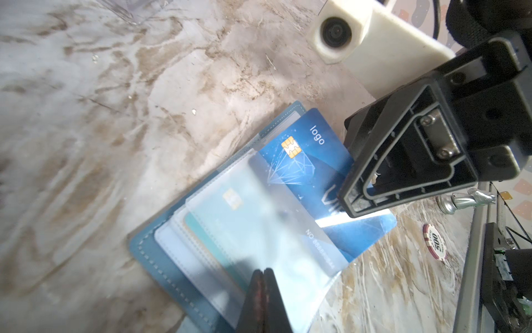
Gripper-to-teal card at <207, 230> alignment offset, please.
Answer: Left: 2.7cm, up: 2.1cm
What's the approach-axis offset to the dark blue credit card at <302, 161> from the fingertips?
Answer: Approx. 4.6cm
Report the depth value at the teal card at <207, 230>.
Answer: Approx. 9.6cm
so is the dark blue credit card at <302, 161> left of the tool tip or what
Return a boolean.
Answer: False
